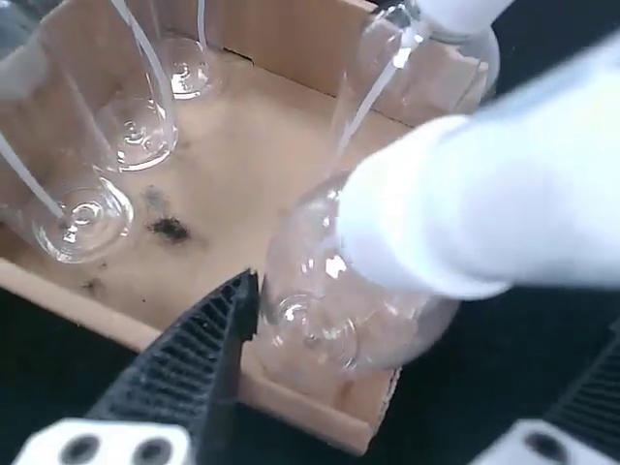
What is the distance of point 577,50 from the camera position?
0.806 ft

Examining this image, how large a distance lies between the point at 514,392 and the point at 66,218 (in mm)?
185

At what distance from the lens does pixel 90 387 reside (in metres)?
0.155

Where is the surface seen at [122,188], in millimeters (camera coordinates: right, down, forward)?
(-75, -16, 182)

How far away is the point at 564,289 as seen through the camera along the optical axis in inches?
7.26

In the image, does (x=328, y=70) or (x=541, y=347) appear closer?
(x=541, y=347)

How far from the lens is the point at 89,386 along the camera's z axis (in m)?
0.155

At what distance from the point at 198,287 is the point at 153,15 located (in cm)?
12.4

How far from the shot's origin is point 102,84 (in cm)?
18.7

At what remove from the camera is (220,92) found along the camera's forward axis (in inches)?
8.21

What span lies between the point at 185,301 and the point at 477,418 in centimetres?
11.6

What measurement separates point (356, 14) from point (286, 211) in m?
0.083

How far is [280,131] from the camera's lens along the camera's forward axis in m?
0.202

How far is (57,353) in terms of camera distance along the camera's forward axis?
0.523 ft

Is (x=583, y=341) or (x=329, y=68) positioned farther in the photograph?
(x=329, y=68)

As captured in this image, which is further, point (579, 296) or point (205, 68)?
point (205, 68)

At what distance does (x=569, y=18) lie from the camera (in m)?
0.256

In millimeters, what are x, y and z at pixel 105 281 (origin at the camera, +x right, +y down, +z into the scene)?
(-76, 21, 168)

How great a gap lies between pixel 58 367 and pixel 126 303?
3.1cm

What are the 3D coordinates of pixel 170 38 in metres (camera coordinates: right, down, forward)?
(-0.064, -0.090, 0.211)

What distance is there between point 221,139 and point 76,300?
106mm
